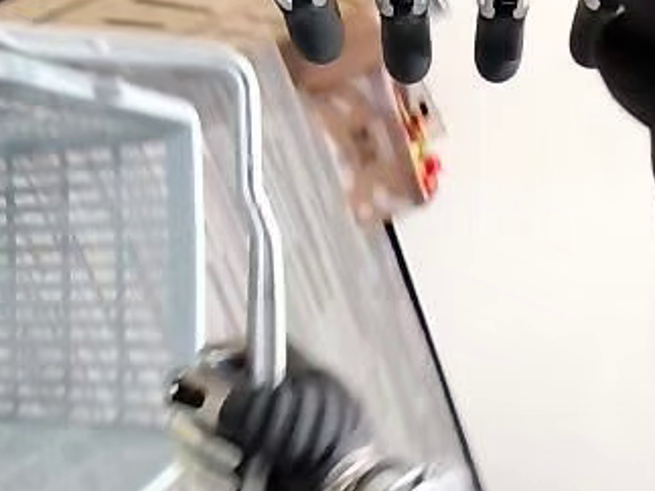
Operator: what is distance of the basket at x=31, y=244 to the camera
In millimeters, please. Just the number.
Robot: 536
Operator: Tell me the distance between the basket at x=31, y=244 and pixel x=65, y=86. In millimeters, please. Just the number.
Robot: 180
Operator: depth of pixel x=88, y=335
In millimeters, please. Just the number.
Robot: 535
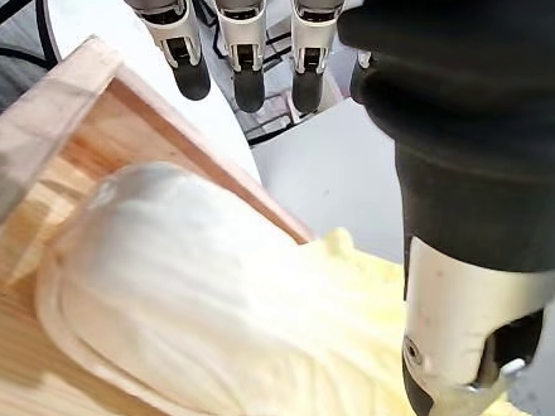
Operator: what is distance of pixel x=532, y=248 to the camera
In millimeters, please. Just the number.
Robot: 67
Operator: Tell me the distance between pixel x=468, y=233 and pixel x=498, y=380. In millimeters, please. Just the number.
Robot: 41
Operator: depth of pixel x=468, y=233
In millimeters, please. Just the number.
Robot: 69
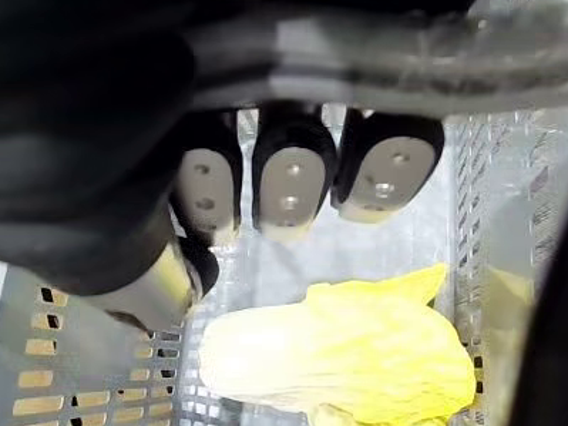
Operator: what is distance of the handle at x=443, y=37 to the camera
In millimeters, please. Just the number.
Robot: 71
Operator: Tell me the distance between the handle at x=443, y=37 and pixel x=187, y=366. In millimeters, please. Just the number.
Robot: 315
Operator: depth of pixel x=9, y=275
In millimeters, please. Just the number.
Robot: 176
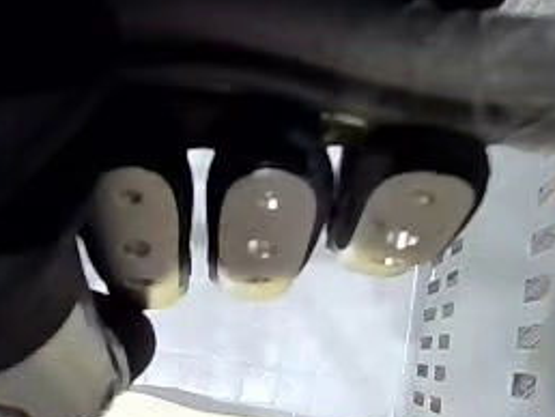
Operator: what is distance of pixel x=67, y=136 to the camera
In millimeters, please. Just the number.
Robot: 63
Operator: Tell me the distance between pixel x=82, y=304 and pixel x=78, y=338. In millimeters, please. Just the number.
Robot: 5
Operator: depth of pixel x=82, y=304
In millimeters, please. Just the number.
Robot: 83
